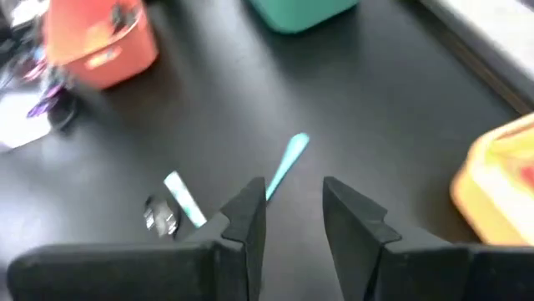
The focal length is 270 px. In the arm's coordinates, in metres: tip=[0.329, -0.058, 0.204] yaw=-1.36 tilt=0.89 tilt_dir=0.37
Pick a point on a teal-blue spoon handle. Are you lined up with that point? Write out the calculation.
Teal-blue spoon handle: at (285, 163)
Where the gripper would land if lowered vertically: (315, 260)
Gap right in the picture ≈ -0.026 m
Gap up in the picture ≈ 0.112 m
Picture right, in the arm's axes = (cos(yaw), sin(yaw)) = (cos(-1.36), sin(-1.36)) = (0.209, -0.978)
Picture up, in the arm's axes = (-sin(yaw), cos(yaw)) = (0.978, 0.209)
Move = gap right × picture right + gap up × picture up = -0.026 × (0.209, -0.978) + 0.112 × (0.978, 0.209) = (0.104, 0.049) m
Target = tip + move = (0.329, -0.058) + (0.104, 0.049) = (0.433, -0.009) m
Length of the move = √(0.104² + 0.049²) = 0.115 m
Lined up (within 0.02 m)? 0.115 ≥ 0.02, so no
